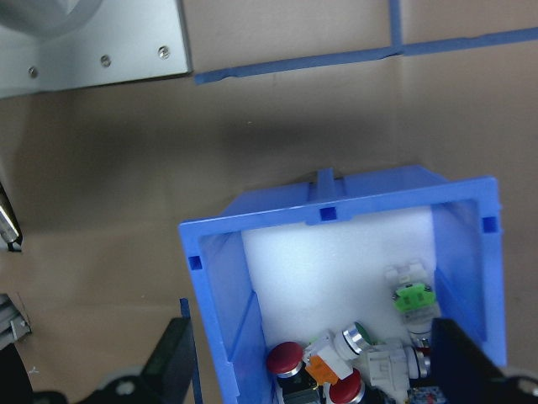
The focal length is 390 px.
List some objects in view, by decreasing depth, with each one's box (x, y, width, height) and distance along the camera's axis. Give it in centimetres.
red push button: [266, 342, 37, 33]; 37.7 cm
silver metal plate: [0, 0, 190, 98]; 36.9 cm
orange plastic part: [305, 355, 34, 30]; 36.7 cm
green terminal connector: [393, 283, 43, 30]; 34.0 cm
blue plastic bin: [179, 166, 327, 238]; 27.1 cm

